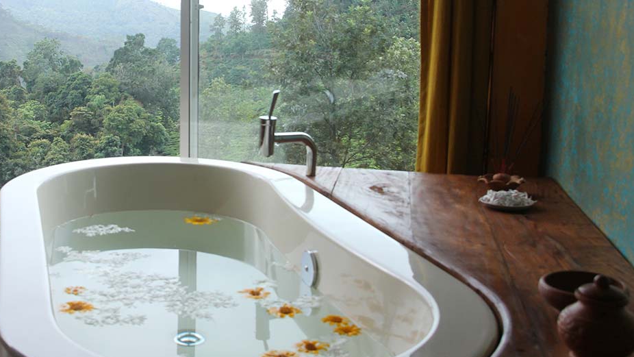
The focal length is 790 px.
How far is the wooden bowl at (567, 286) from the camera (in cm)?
132.7
